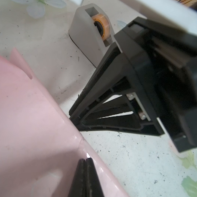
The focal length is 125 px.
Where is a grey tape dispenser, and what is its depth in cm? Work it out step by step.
Position in the image: (86, 38)
Edge pixels: (77, 46), (108, 19)
Size in the image = √((108 − 77)² + (46 − 19)²) = 41 px
True size ≈ 7.0 cm
Distance from the camera = focal length × true size / size in the image = 125 × 7.0 / 41 = 21.3 cm
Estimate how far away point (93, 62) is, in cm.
23.4
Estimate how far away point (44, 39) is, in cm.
22.4
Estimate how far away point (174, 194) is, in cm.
19.7
